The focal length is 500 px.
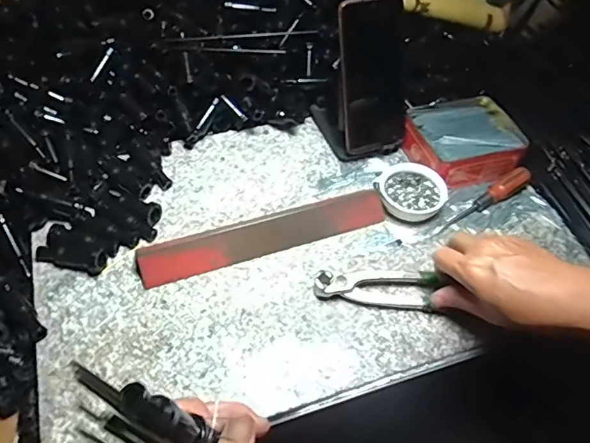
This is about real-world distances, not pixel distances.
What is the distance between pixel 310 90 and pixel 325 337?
12.73 inches

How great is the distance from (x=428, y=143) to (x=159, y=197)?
0.319 metres

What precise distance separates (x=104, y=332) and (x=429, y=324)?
30.3 centimetres

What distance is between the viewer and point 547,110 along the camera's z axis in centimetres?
62.8

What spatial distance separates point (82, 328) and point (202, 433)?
0.245m

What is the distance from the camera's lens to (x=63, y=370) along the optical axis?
1.416ft

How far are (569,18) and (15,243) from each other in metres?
0.752

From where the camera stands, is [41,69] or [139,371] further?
[41,69]

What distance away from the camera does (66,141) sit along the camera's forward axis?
1.829 ft

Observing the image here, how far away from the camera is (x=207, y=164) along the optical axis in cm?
60.7

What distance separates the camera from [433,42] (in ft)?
2.421

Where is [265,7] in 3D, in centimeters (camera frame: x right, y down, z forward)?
(-3.8, -28.1, 66.0)

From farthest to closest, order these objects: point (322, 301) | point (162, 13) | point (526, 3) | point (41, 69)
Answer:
point (526, 3) > point (162, 13) > point (41, 69) > point (322, 301)

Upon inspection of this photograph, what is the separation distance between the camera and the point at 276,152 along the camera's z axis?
0.630 m

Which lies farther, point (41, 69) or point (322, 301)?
point (41, 69)

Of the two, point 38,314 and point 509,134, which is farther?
point 509,134

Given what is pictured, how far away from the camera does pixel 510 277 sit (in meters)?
0.410

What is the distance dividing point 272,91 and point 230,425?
479 millimetres

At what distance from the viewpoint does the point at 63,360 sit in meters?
0.438

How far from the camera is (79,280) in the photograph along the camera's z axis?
0.491m

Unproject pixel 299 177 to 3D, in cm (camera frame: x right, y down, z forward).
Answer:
(0.5, -5.3, 60.3)

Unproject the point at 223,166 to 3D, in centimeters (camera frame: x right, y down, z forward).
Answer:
(-8.6, -6.6, 60.5)

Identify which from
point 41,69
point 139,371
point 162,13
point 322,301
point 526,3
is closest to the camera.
point 139,371
